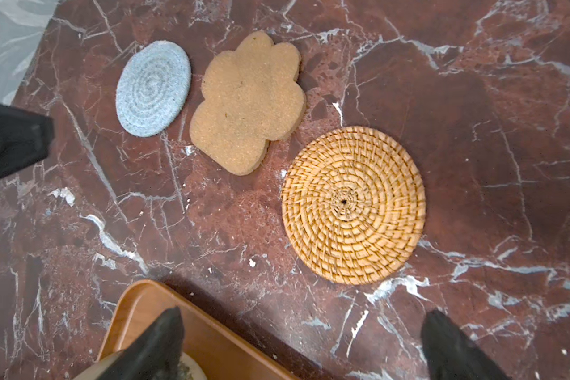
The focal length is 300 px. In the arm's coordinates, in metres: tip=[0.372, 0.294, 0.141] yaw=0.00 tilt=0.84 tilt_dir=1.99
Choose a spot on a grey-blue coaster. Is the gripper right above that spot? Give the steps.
Grey-blue coaster: at (153, 95)
Where the gripper would land: (371, 280)
Error right in the image ≈ -0.221 m
Error up in the image ≈ 0.168 m
Image right, in the arm's axes = (cos(yaw), sin(yaw)) = (cos(0.00), sin(0.00)) = (1.000, 0.000)
Image up, in the arm's axes = (-sin(yaw), cos(yaw)) = (0.000, 1.000)
Move = error right · image right + error up · image up = -0.221 · (1.000, 0.000) + 0.168 · (0.000, 1.000) = (-0.221, 0.168) m
Target = tip + move = (0.372, 0.294) + (-0.221, 0.168) = (0.151, 0.462) m
Distance to move = √((-0.221)² + 0.168²) = 0.278 m
Lined up (within 0.02 m)? 0.278 ≥ 0.02, so no
